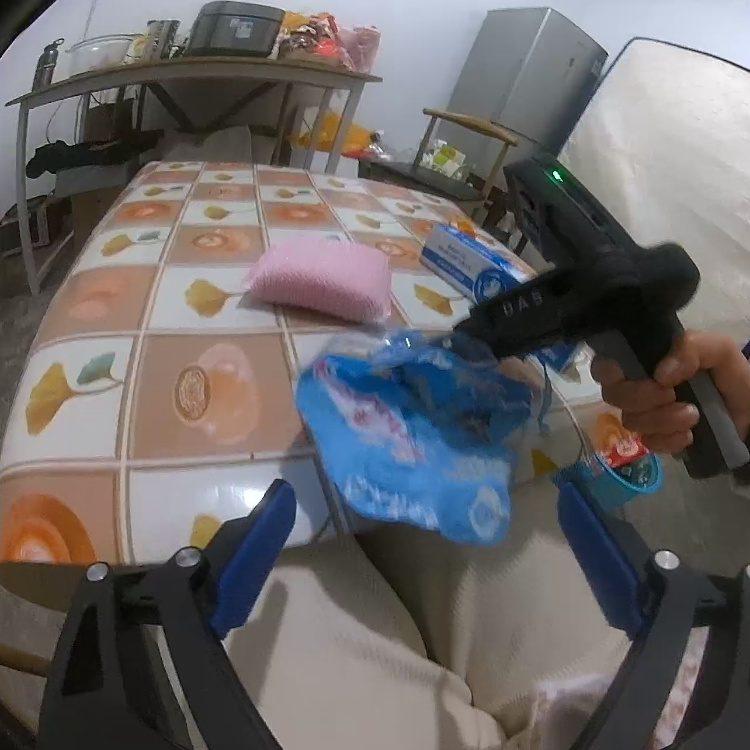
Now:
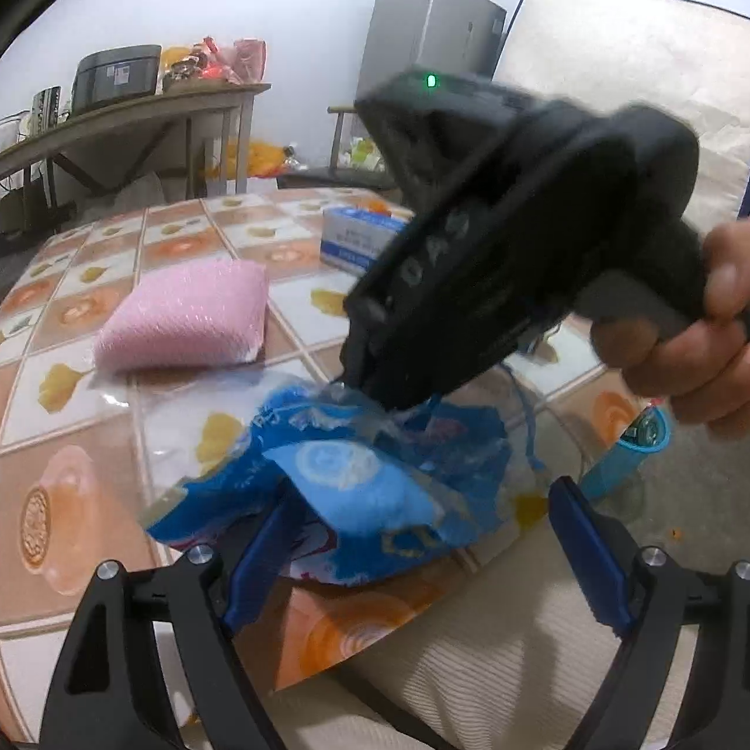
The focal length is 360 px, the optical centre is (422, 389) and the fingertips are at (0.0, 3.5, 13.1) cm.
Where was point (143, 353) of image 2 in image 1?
[298, 296]
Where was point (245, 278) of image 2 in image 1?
[377, 265]
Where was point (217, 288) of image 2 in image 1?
[358, 265]
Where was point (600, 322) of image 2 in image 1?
[598, 356]
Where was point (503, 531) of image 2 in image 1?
[521, 469]
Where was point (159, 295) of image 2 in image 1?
[308, 256]
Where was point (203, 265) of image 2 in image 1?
[329, 239]
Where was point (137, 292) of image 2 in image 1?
[280, 245]
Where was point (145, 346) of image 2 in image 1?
[303, 291]
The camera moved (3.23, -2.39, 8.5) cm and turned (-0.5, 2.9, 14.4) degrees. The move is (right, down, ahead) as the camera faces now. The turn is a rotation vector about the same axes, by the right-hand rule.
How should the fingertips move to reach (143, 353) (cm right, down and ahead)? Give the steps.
In image 1: (298, 296)
Lens distortion: too large to triangulate
Estimated depth ≈ 14.3 cm
Right of the camera ≈ -14.3 cm
Down from the camera ≈ -1.8 cm
Offset = (right, down, depth) − fingertips = (-14.3, -1.8, 14.3) − (0.0, 3.5, 13.1) = (-14.3, -5.3, 1.2) cm
Is that point where the fingertips would close? no
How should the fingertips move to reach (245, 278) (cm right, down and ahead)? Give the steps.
In image 1: (377, 265)
Lens distortion: too large to triangulate
Estimated depth ≈ 19.1 cm
Right of the camera ≈ -10.7 cm
Down from the camera ≈ -6.7 cm
Offset = (right, down, depth) − fingertips = (-10.7, -6.7, 19.1) − (0.0, 3.5, 13.1) = (-10.7, -10.2, 6.0) cm
Is that point where the fingertips would close? no
